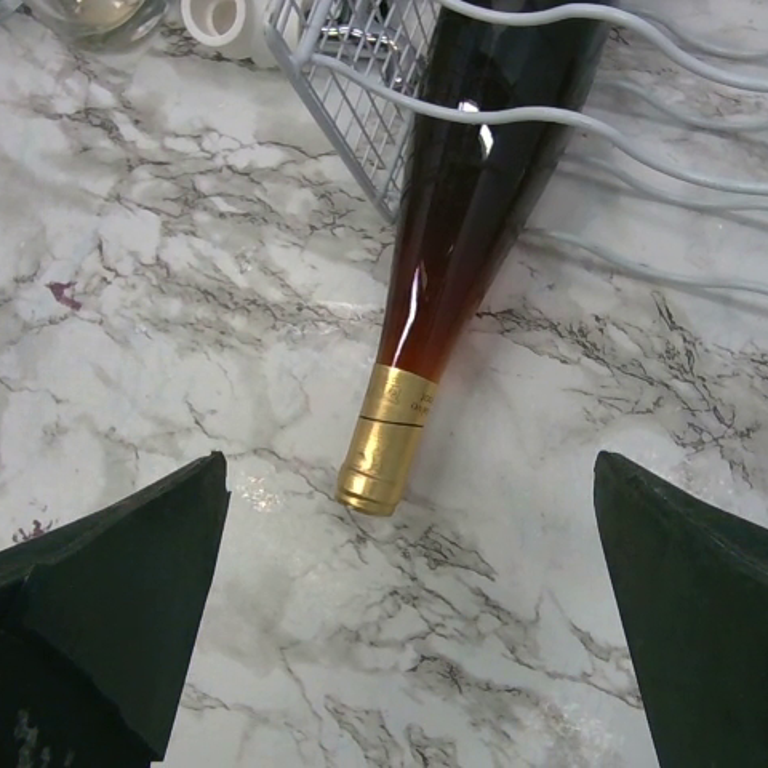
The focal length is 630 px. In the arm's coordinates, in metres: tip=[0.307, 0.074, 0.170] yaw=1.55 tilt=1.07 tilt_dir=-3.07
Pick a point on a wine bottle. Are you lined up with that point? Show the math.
Wine bottle: at (476, 176)
Where the gripper would land if lowered vertically: (475, 489)
Offset right in the image ≈ 0.010 m
Offset up in the image ≈ 0.124 m
Image right, in the arm's axes = (cos(yaw), sin(yaw)) = (cos(1.55), sin(1.55)) = (0.021, 1.000)
Image up, in the arm's axes = (-sin(yaw), cos(yaw)) = (-1.000, 0.021)
Move = offset right * image right + offset up * image up = 0.010 * (0.021, 1.000) + 0.124 * (-1.000, 0.021) = (-0.124, 0.013) m
Goal = tip + move = (0.307, 0.074) + (-0.124, 0.013) = (0.183, 0.087) m
Length of the move = sqrt((-0.124)^2 + 0.013^2) = 0.125 m
Lined up (within 0.02 m)? 0.125 >= 0.02, so no
